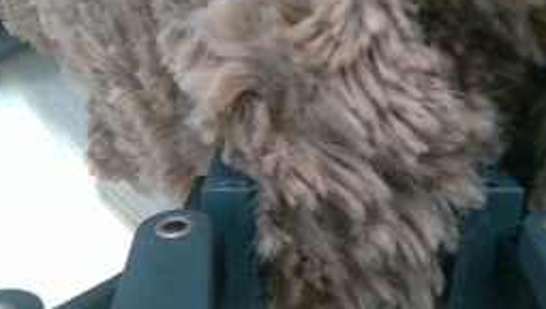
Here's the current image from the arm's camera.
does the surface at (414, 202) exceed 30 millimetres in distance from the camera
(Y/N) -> Y
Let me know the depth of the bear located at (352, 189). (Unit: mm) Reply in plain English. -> The estimated depth of the bear located at (352, 189) from the camera is 73 millimetres.
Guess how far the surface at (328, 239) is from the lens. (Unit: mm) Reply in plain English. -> The camera sees the surface at (328, 239) at a depth of 78 millimetres.
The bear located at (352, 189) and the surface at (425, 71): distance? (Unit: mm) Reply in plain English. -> As the crow flies, the bear located at (352, 189) to the surface at (425, 71) is 22 millimetres.
